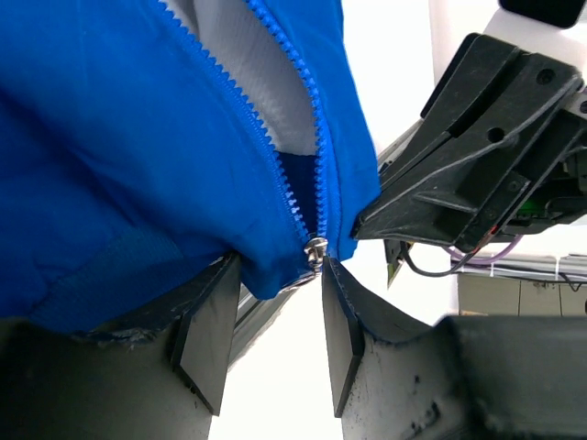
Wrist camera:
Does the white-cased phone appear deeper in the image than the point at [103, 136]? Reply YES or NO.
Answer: not in frame
Find a zipper slider. Give the pixel, then the depth in inches.
Answer: [315, 246], 5.8 inches
